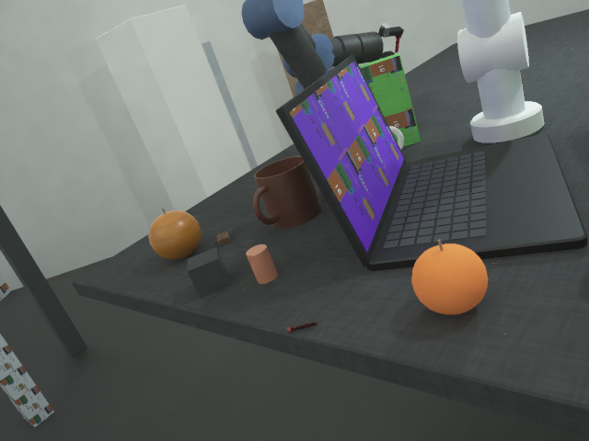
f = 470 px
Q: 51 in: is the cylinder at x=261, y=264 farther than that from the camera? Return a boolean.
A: False
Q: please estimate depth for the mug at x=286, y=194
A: 27.8 in
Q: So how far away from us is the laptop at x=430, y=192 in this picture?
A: 25.2 in
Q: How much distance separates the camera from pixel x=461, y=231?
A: 20.5 in
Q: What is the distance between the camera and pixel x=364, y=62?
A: 41.2 in
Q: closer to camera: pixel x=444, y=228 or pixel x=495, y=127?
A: Pixel x=444, y=228
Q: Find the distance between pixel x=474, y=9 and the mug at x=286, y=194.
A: 15.2 in
